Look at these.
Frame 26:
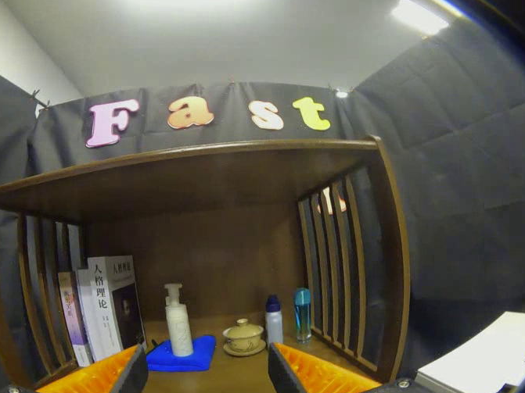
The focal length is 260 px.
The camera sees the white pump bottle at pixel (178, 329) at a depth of 403 mm.
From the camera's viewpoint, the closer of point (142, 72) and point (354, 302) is point (354, 302).
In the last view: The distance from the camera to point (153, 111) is 1137 mm.
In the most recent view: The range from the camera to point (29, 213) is 302 mm.
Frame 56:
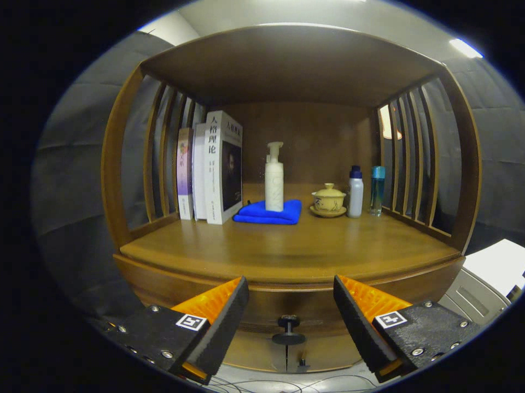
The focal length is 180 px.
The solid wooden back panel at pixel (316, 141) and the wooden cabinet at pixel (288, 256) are 386 mm apart.
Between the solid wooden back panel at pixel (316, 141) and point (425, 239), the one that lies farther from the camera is the solid wooden back panel at pixel (316, 141).
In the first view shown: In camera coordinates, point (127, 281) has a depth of 437 mm.
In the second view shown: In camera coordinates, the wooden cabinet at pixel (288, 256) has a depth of 215 mm.
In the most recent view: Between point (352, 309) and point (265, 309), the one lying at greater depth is point (265, 309).
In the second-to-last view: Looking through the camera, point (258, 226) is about 607 mm away.
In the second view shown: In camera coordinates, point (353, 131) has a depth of 446 mm.
